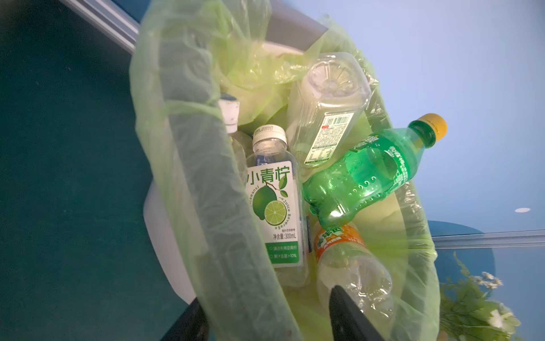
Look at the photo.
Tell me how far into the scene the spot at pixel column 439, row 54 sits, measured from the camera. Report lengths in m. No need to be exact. Approximately 0.25 m
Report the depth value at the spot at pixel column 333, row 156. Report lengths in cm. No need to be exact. Approximately 23 cm
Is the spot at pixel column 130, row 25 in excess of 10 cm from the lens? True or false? True
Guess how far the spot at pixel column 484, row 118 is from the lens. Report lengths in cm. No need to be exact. Approximately 30 cm
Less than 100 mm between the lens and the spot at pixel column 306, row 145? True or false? False
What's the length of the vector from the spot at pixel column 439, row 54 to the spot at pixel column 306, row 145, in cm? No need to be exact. Approximately 23 cm
